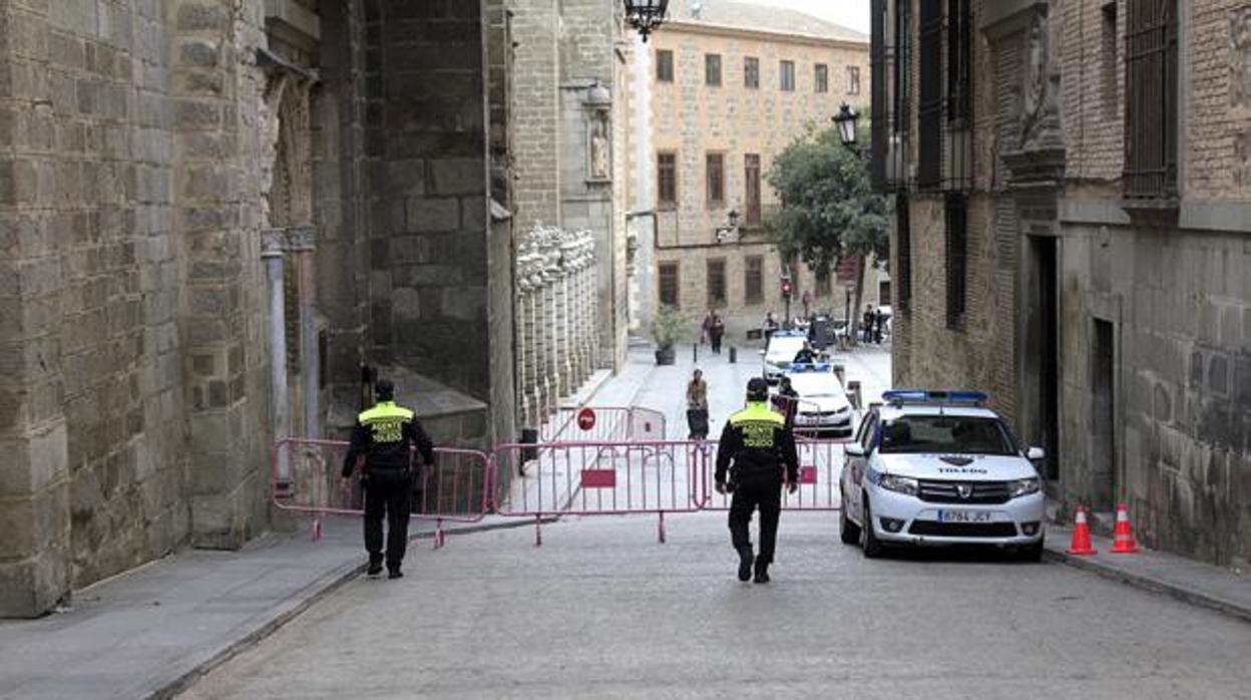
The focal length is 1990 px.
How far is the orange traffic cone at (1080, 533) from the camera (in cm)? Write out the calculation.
Opposite edges: (1082, 506), (1071, 554)
Actual span ≈ 40.4 cm
Apparent span = √((1082 − 1071)² + (554 − 506)²) = 49 px
Depth = focal length × actual span ÷ apparent span = 1990 × 40.4 ÷ 49 = 1640.7 cm
